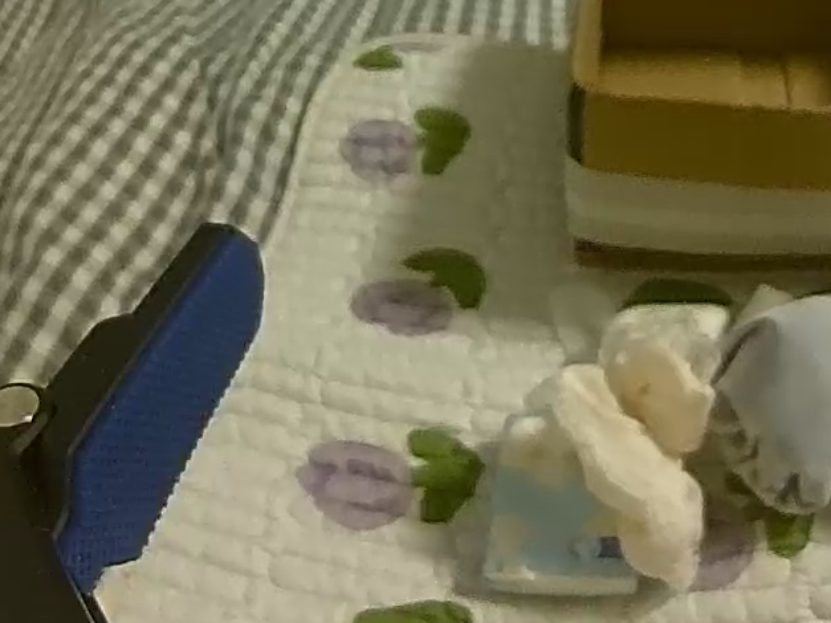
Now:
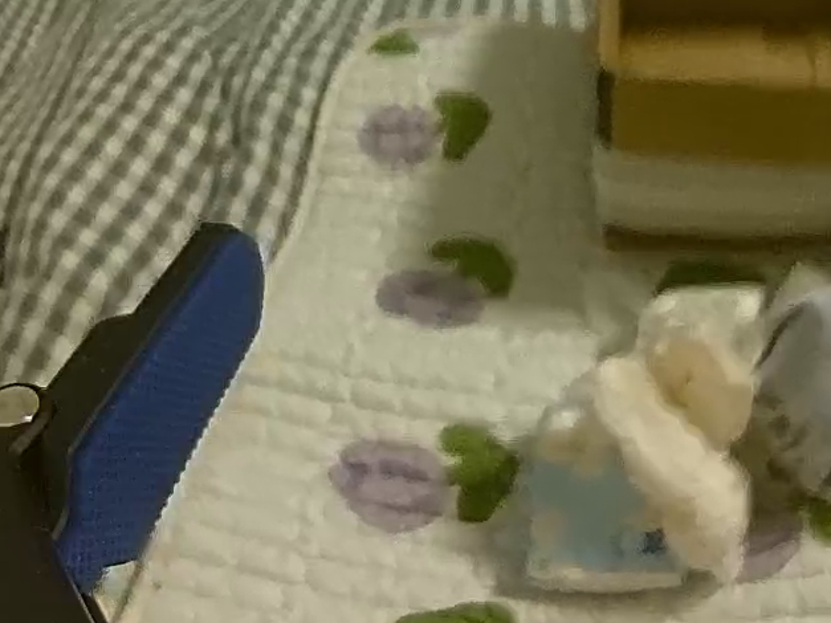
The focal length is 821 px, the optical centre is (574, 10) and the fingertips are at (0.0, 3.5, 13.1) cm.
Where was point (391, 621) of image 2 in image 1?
[350, 616]
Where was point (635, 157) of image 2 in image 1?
[606, 175]
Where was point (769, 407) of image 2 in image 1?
[727, 421]
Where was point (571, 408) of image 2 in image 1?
[534, 416]
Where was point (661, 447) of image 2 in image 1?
[619, 456]
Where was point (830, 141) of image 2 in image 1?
[799, 164]
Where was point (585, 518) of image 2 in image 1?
[543, 523]
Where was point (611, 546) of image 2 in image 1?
[568, 551]
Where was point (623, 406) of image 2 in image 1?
[582, 414]
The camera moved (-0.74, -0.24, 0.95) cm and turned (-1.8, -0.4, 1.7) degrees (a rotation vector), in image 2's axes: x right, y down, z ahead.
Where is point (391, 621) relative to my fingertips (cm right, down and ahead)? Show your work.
In image 1: (350, 616)
Lens distortion: too large to triangulate
Estimated depth ≈ 21.3 cm
Right of the camera ≈ -6.1 cm
Down from the camera ≈ 20.4 cm
Offset = (right, down, depth) - fingertips = (-6.1, 20.4, 21.3) - (0.0, 3.5, 13.1) = (-6.1, 16.9, 8.2) cm
Between the fingers? no
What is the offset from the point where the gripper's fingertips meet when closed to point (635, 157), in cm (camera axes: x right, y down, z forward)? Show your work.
In image 1: (606, 175)
Lens distortion: small
With the camera's turn undone = (606, 175) rotated by (1.8, 0.4, -1.7) degrees = (616, 147)
Disparity in x = 616 - 635 = -19 px
Pixels from centre = 616 - 574 = 42 px
Depth = (focal length * move right - pixels from centre * move ahead) / disparity = (821 * (-0.74) - 42 * 0.95) / (-19) = (-607.54 - 39.9) / (-19) = -647.44 / (-19) = 34.1 cm
Right of the camera = (x - centre x) * depth / focal length = (635 - 574) * 34.1 / 821 = 2.5 cm
Down from the camera = (y - centre y) * depth / focal length = (157 - 10) * 34.1 / 821 = 6.1 cm
Offset = (right, down, depth) - fingertips = (2.5, 6.1, 34.1) - (0.0, 3.5, 13.1) = (2.5, 2.6, 21.0) cm
Between the fingers? no
